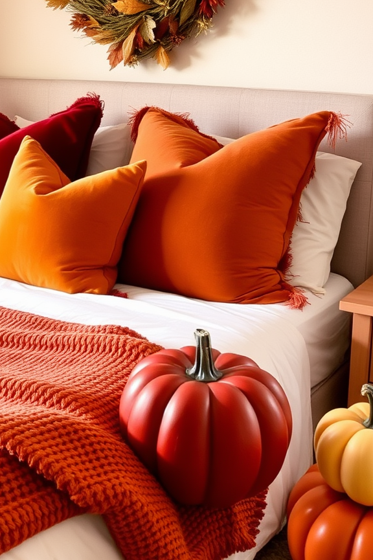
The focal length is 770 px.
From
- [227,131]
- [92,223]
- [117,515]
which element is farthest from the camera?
[227,131]

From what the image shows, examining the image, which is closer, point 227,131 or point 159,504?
point 159,504

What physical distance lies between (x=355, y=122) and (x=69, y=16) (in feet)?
4.28

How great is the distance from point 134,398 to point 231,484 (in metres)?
0.22

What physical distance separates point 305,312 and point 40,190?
2.65ft

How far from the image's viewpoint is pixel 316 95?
7.90ft

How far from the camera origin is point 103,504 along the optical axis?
119 cm

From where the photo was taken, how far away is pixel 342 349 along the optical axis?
7.45ft

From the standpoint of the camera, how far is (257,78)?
2607mm

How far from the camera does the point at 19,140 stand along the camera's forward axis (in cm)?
246

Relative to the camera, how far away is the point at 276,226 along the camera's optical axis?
2.11 meters

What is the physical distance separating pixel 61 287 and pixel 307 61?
44.1 inches

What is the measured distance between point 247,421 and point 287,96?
140cm

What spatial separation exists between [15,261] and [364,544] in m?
1.16

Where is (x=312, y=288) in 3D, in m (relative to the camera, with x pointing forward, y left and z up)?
(2.21, -0.36, -0.02)

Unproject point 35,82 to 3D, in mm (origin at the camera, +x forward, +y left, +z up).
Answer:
(3031, 608, 798)

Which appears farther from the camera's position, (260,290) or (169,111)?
(169,111)

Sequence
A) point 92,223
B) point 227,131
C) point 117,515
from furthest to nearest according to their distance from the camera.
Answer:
1. point 227,131
2. point 92,223
3. point 117,515

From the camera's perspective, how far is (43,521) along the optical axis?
1.16m

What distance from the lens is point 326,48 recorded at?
2454 mm

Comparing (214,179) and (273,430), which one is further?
(214,179)

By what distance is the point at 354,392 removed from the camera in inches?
83.4

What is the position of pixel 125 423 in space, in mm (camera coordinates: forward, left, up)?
(1364, 107, -253)
